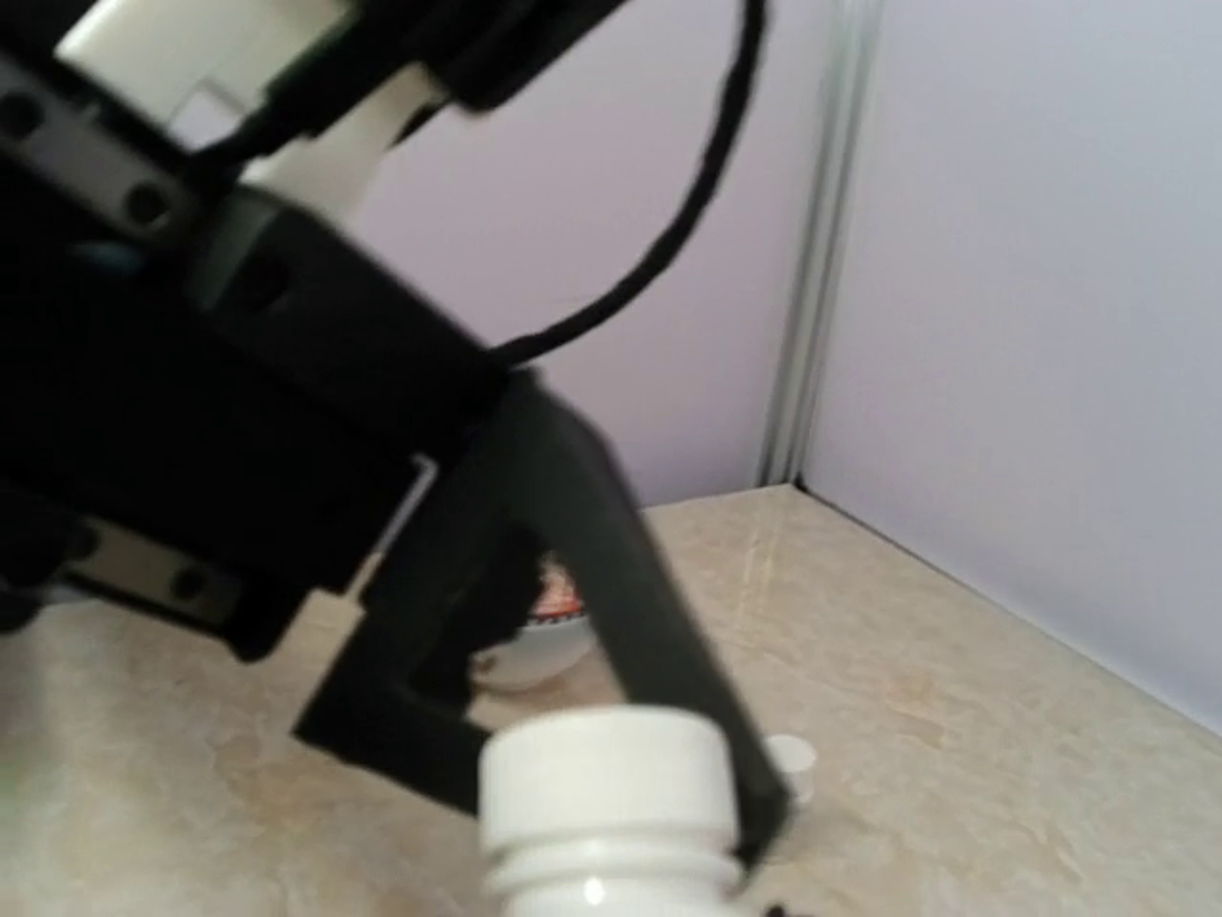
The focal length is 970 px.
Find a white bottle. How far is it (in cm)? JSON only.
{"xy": [608, 816], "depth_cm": 8.3}
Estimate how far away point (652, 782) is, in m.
0.09
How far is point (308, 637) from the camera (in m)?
0.60
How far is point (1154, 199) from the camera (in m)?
0.64
